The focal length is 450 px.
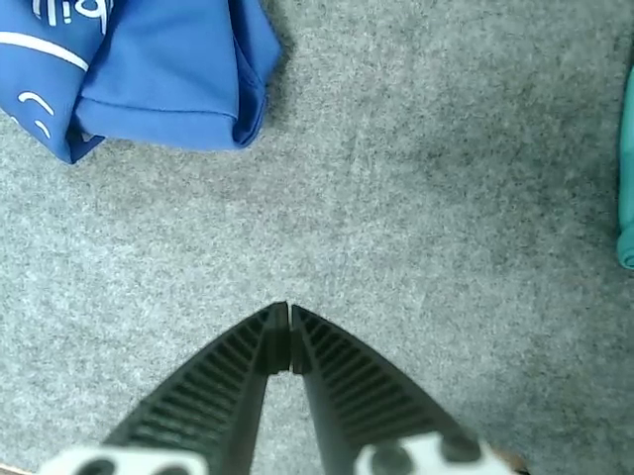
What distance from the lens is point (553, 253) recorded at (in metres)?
0.231

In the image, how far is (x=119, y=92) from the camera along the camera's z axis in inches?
7.77

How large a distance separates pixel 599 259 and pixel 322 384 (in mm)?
197

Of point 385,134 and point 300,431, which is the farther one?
point 300,431

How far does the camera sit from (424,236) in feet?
0.777

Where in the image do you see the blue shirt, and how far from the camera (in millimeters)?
(158, 69), 195 millimeters

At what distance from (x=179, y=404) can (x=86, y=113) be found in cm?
16.4

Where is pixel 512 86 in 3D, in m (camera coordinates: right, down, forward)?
(0.098, -0.076, 0.223)

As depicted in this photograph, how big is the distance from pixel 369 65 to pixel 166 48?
99 millimetres

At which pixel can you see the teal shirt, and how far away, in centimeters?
(626, 188), 21.5 centimeters

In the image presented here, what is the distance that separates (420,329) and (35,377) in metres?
0.237

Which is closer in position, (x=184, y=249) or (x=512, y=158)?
(x=512, y=158)

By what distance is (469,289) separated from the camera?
237mm

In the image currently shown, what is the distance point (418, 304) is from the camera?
0.241 metres

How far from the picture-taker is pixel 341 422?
0.083 metres

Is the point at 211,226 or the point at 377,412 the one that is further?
the point at 211,226

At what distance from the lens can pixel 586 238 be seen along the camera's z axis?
0.228 metres

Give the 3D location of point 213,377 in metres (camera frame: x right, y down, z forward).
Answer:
(-0.022, 0.030, 0.097)

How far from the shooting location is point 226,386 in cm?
9.4
